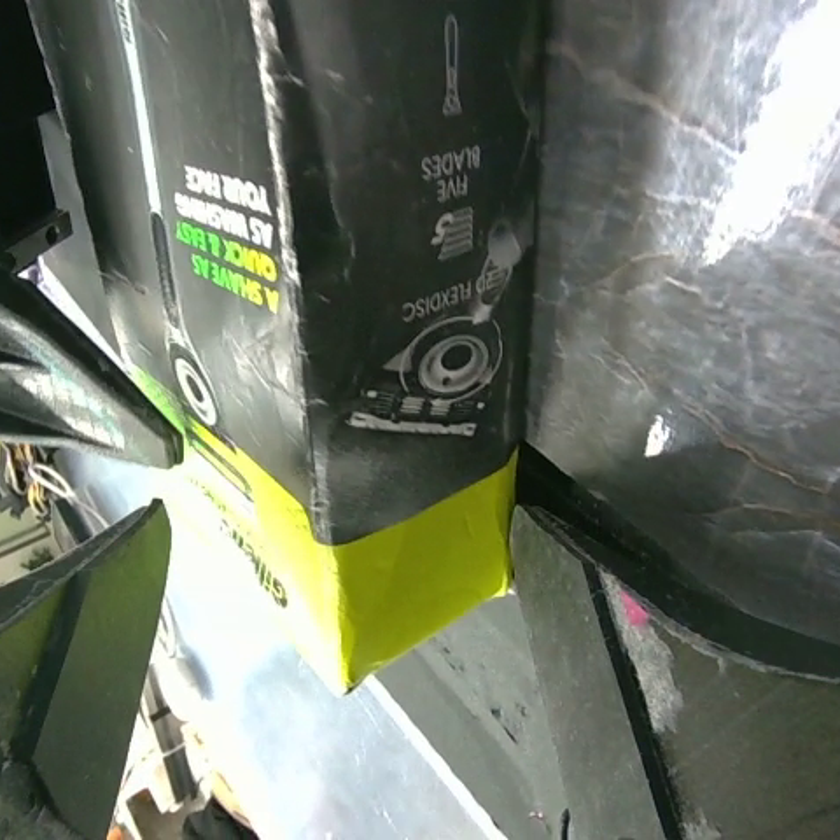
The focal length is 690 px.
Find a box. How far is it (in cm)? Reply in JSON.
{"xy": [338, 149], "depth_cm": 9.1}
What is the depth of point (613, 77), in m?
0.101
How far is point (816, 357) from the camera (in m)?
0.093
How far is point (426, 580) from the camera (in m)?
0.138
